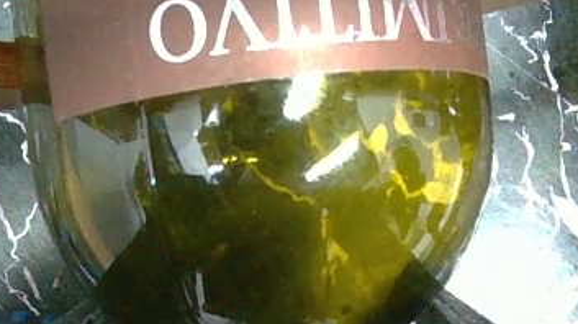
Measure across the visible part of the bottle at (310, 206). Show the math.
Physical size ≈ 6.5 cm
Endpoints: (53, 227), (483, 192)
Size in pixels = √((483 - 53)² + (227 - 192)²) = 431 px
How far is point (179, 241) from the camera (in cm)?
9.4
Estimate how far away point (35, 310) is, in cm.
18.8
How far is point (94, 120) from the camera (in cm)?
9.3
